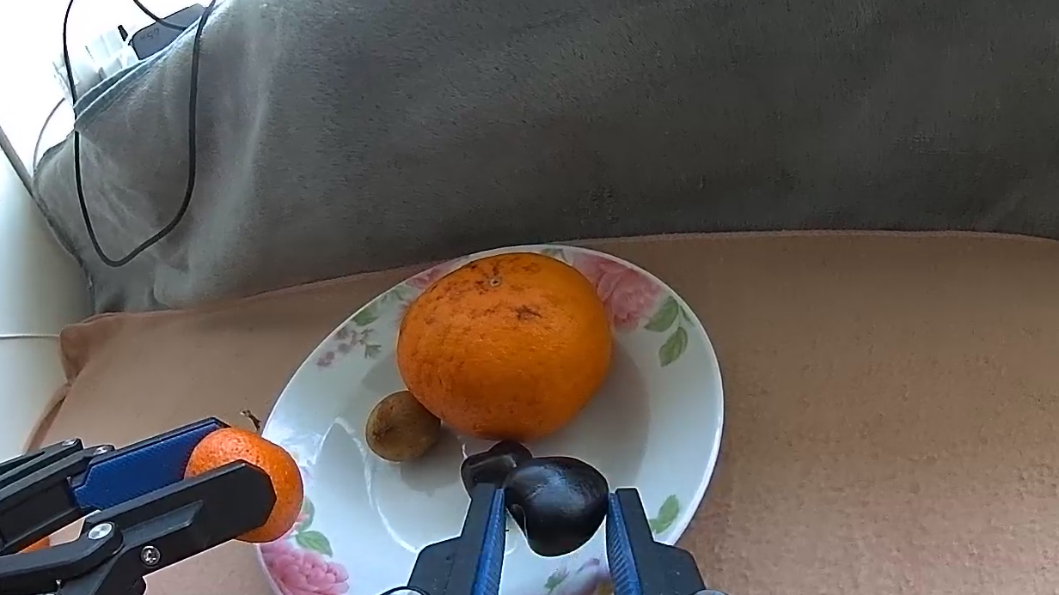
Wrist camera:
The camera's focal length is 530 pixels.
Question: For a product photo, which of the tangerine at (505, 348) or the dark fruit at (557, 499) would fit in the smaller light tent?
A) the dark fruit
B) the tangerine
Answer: A

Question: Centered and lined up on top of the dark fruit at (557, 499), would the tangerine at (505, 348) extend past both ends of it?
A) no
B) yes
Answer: B

